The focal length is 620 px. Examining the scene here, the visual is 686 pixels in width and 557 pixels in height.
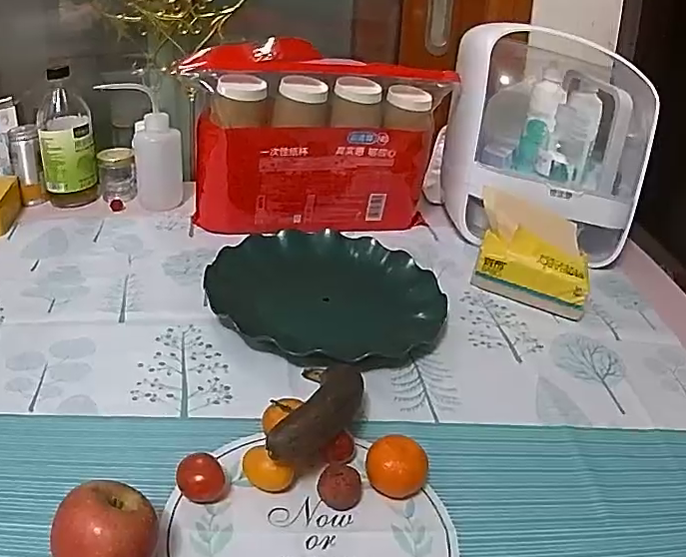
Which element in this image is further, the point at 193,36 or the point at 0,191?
the point at 193,36

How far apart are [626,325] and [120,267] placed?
0.603 m

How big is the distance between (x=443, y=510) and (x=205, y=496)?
17.3cm

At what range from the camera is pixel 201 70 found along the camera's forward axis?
63.5cm

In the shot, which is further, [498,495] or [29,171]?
[29,171]

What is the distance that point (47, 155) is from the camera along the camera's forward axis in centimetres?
74.5

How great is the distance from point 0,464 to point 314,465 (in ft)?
0.783

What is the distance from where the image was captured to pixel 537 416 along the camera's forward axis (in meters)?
0.530

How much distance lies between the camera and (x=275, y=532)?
14.97 inches

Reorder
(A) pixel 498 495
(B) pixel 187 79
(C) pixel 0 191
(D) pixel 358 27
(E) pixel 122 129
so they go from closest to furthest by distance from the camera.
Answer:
(A) pixel 498 495
(B) pixel 187 79
(C) pixel 0 191
(E) pixel 122 129
(D) pixel 358 27

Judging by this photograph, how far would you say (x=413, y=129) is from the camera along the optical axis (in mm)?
733

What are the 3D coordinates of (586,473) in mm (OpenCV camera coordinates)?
(213, 149, 477)

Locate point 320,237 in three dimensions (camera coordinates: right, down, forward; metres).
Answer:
(-0.026, -0.048, 0.719)

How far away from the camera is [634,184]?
2.498ft

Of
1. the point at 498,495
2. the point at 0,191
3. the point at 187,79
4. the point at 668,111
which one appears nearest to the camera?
the point at 498,495

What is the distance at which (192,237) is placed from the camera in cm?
73.1

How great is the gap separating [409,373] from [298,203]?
282mm

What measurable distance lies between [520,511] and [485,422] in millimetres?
97

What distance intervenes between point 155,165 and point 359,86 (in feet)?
0.917

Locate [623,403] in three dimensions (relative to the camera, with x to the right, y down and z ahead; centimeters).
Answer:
(28.9, 10.6, 57.1)

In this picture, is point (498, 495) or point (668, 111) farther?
point (668, 111)

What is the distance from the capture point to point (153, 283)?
631 millimetres

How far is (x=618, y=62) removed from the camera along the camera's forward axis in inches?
29.09
